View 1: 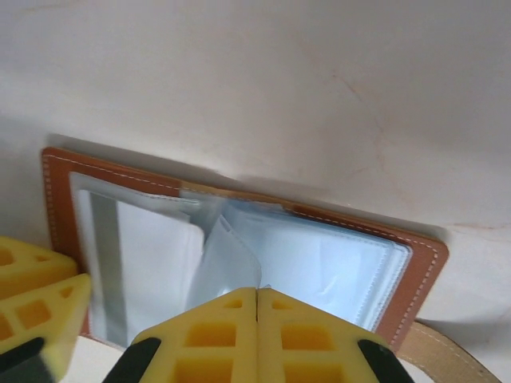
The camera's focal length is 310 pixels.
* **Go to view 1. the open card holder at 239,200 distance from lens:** 11.8cm
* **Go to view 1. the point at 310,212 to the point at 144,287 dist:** 7.8cm
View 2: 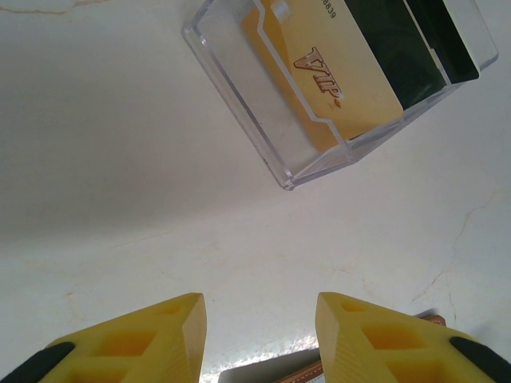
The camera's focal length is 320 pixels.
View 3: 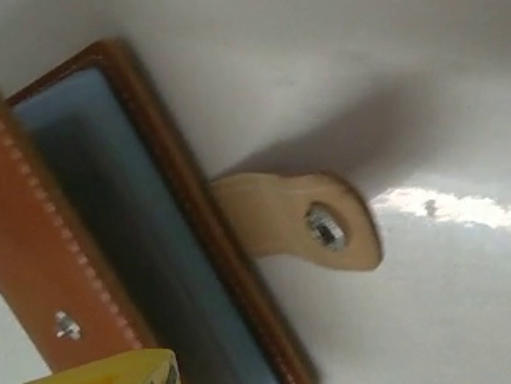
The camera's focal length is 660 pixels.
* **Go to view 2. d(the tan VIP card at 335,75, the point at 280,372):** 16.6cm
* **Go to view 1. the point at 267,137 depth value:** 11.2cm
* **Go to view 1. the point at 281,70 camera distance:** 10.2cm
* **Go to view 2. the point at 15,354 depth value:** 13.6cm
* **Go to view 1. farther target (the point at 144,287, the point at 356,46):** The point at 144,287
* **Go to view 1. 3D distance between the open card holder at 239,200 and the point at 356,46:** 6.4cm
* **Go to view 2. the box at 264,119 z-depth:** 18.3cm
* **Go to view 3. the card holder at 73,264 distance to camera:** 13.8cm
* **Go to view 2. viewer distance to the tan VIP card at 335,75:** 15.5cm
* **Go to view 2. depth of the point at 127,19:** 15.8cm
